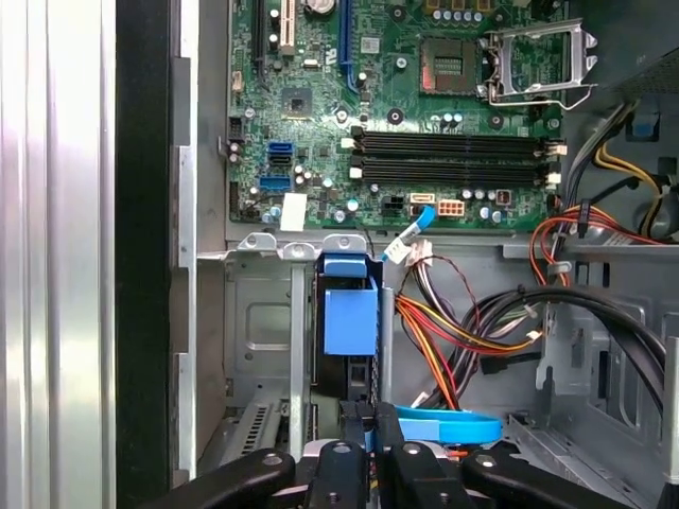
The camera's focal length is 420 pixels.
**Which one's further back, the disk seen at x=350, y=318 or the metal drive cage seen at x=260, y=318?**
the metal drive cage

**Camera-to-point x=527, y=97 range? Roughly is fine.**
about 31 centimeters

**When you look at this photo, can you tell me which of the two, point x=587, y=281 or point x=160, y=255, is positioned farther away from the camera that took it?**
point x=587, y=281

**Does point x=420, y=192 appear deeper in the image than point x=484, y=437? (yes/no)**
yes

